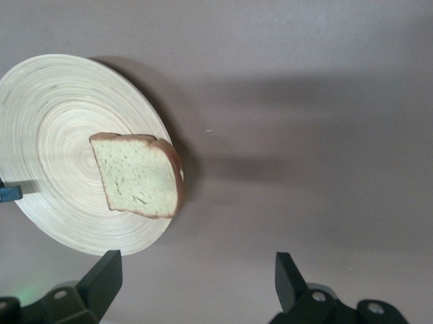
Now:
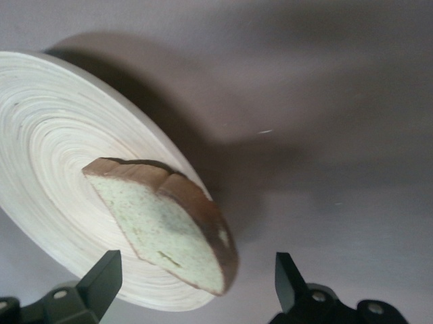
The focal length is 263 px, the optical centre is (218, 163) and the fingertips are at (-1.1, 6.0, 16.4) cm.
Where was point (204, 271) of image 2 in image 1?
[166, 198]
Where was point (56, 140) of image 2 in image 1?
[70, 116]
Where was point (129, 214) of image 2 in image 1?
[119, 167]
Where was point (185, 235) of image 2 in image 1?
[160, 173]
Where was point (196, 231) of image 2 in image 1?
[168, 168]
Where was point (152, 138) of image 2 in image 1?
[151, 118]
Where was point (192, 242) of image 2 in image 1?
[163, 177]
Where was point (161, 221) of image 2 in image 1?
[145, 166]
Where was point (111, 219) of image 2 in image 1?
[92, 181]
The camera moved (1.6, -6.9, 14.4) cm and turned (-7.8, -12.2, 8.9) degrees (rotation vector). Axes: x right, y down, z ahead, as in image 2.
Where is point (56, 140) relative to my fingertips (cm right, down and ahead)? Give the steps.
In image 1: (70, 116)
Lens distortion: small
With the camera's turn undone = (70, 116) rotated by (7.8, 12.2, -8.9) degrees = (126, 102)
Disparity in x = 126 - 56 = 70 px
Pixels from centre = 126 - 218 = -92 px
Depth = (focal length × move right - pixels from centre × move ahead) / disparity = (263 × 1.6 - (-92) × 14.4) / 70 = (420.8 - (-1324.8)) / 70 = 1745.6 / 70 = 24.9 cm
Right of the camera ≈ -15.5 cm
Down from the camera ≈ -2.2 cm
From the fingertips = (right, down, depth) - fingertips = (-15.5, -2.2, 24.9) - (-1.1, 6.0, 16.4) = (-14.4, -8.2, 8.5) cm
Is that point where the fingertips would close? no
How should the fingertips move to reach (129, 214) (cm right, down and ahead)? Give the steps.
In image 1: (119, 167)
Lens distortion: small
With the camera's turn undone = (119, 167) rotated by (7.8, 12.2, -8.9) degrees = (178, 142)
Disparity in y = 142 - 214 = -72 px
Pixels from centre = 142 - 163 = -21 px
Depth = (focal length × move down - pixels from centre × move ahead) / disparity = (263 × (-6.9) - (-21) × 14.4) / (-72) = (-1814.7 - (-302.4)) / (-72) = -1512.3 / (-72) = 21.0 cm
Right of the camera = (x - centre x) × depth / focal length = (129 - 218) × 21.0 / 263 = -7.1 cm
Down from the camera = (y - centre y) × depth / focal length = (214 - 163) × 21.0 / 263 = 4.1 cm
From the fingertips = (right, down, depth) - fingertips = (-7.1, 4.1, 21.0) - (-1.1, 6.0, 16.4) = (-6.0, -1.9, 4.6) cm
Is that point where the fingertips would close? no
